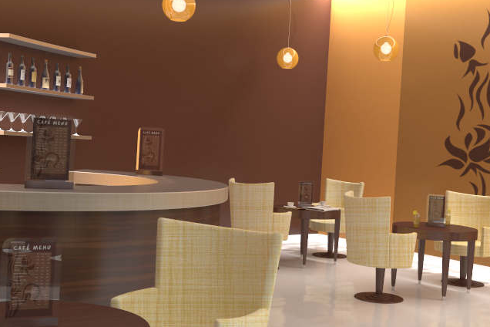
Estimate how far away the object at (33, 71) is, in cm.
657.8
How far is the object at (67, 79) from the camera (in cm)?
705.1
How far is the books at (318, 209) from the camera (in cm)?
830.1
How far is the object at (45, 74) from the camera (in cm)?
675.7
